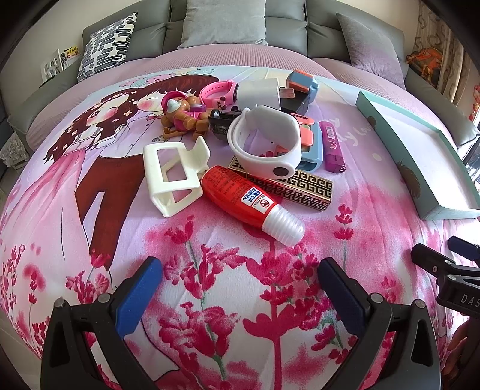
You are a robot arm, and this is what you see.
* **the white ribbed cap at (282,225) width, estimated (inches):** 0.7
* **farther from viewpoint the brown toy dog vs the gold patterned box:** brown toy dog
